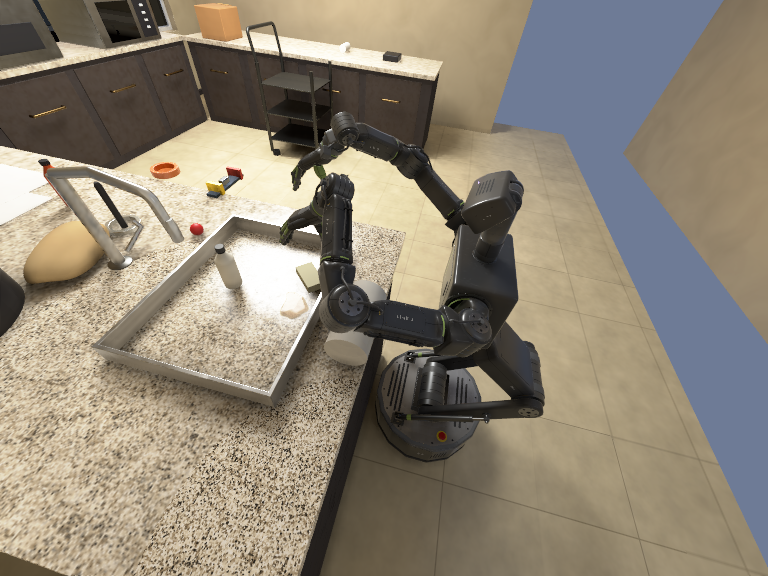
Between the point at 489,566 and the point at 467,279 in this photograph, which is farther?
the point at 489,566

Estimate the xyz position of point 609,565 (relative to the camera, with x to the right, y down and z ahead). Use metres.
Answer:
(0.966, 1.189, 1.296)

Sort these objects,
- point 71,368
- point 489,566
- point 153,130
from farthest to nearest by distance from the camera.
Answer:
point 153,130 → point 489,566 → point 71,368

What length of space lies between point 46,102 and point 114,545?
3.560 metres

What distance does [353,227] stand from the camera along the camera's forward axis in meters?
1.277

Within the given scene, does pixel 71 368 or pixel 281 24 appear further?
pixel 281 24

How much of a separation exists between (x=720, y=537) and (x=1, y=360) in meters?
2.779

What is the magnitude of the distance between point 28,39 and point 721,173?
19.738 ft

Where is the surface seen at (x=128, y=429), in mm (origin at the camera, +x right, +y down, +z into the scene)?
(-582, 322, 689)

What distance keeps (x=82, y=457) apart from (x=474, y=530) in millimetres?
1440

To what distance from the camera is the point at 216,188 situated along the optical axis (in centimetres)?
133.2

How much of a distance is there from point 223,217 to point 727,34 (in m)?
5.310

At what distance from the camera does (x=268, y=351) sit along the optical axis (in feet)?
2.794

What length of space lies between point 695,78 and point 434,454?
5.123 m

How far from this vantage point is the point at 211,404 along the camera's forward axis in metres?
0.741

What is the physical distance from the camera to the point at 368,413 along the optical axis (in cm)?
164.4

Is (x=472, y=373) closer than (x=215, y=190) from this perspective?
No

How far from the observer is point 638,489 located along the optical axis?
1504 millimetres

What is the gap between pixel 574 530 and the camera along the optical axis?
136.9cm

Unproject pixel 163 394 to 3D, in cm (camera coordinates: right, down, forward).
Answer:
(-54.5, 26.3, 74.8)

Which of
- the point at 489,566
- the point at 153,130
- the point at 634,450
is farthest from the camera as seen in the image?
the point at 153,130

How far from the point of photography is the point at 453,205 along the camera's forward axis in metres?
1.007

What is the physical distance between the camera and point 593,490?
1.484m
